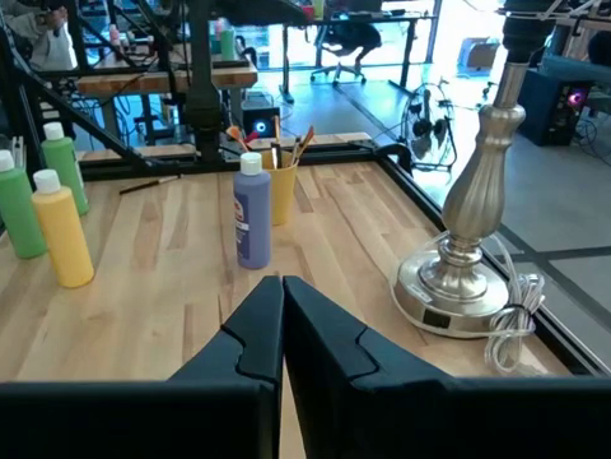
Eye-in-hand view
[request] Relative position in the image: is the yellow paint bottle at <52, 199> right or left of the yellow cup?
[reply] Left.
[request] If the yellow paint bottle at <52, 199> stays put, which way does the purple bottle at <253, 180> go to reach it, right or left?
[reply] Left.
[request] With the gripper camera view in mind, would the yellow paint bottle at <52, 199> be narrower than 1.9 centimeters? Answer yes or no.
[reply] No.
